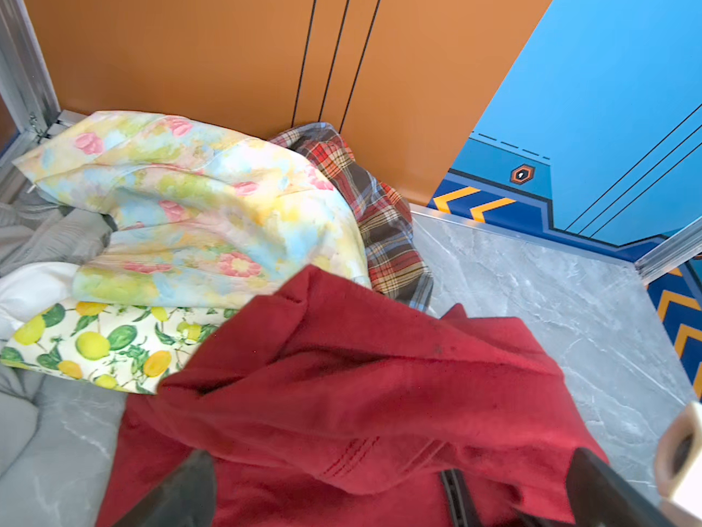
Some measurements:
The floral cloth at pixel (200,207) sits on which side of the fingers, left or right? Left.
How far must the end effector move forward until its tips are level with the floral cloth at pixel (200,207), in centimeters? About 34.8 cm.
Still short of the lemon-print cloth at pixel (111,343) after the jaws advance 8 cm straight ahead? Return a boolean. True
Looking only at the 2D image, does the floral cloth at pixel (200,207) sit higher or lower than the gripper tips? Higher.
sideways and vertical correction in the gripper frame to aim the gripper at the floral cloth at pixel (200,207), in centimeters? Left by 21.9 cm / down by 5.0 cm.
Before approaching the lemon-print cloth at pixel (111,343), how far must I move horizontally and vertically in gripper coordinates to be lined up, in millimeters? Left by 233 mm / down by 106 mm.
